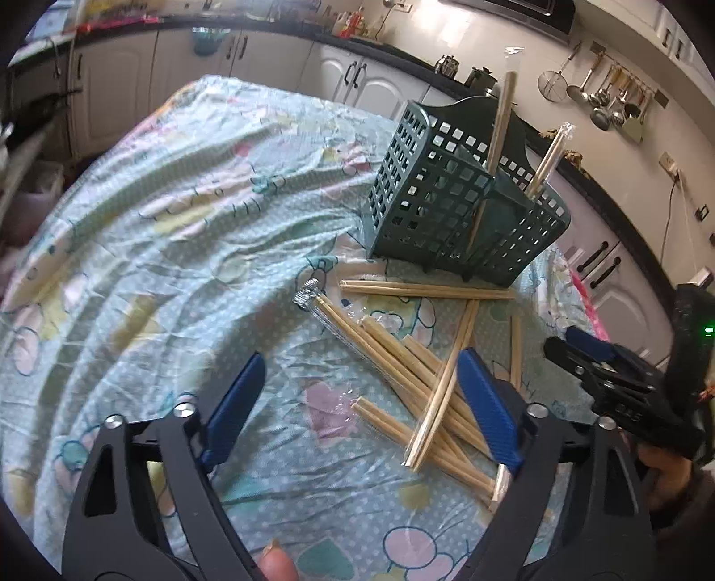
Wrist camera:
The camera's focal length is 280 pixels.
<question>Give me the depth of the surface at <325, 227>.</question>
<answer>0.229m.</answer>
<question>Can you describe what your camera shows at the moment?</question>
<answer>I see a kitchen table covered with a pale blue patterned cloth, with a pile of wrapped wooden chopsticks lying on it. Behind the pile is a dark green plastic basket with a few more chopsticks standing in it. White cabinets with a dark countertop curve around the background, and utensils hang on the wall at the upper right.</answer>
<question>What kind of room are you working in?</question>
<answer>A home kitchen</answer>
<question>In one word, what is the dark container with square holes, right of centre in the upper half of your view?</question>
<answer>Basket</answer>
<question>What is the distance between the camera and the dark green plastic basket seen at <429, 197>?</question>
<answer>0.189m.</answer>
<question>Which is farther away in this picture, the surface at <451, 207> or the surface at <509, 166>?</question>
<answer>The surface at <509, 166>.</answer>
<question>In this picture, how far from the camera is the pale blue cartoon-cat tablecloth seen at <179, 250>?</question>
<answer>0.160m.</answer>
